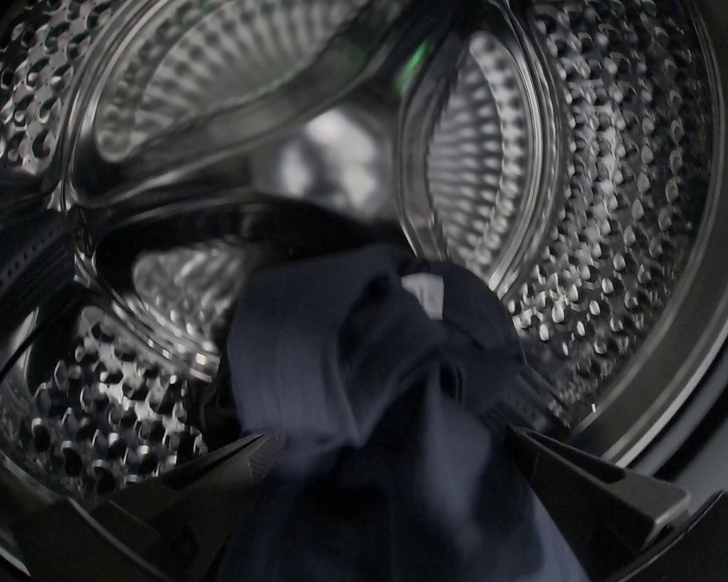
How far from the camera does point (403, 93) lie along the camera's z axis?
13.7 centimetres

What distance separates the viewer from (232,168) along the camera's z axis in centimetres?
14.7

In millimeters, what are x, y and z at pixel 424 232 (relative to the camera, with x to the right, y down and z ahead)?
(50, -51, 196)

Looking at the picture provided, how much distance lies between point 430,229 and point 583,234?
0.166 m

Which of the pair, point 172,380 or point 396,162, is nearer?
point 396,162

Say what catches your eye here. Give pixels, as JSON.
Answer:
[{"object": "garment", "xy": [352, 355]}, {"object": "drum", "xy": [610, 189]}]

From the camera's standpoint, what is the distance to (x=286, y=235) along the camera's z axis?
17.7 centimetres

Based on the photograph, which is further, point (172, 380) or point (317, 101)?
point (172, 380)

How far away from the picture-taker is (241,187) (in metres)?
0.154

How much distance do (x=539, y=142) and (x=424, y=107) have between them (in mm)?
163

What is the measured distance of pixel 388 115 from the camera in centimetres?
14.2

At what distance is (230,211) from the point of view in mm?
161

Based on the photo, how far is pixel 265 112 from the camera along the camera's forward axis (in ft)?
0.434

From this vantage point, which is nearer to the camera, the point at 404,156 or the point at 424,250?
the point at 404,156

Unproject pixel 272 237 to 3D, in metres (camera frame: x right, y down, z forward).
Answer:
(-0.070, -0.041, 0.177)

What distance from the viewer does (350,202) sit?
0.171m

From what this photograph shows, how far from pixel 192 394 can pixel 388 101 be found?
0.301 meters
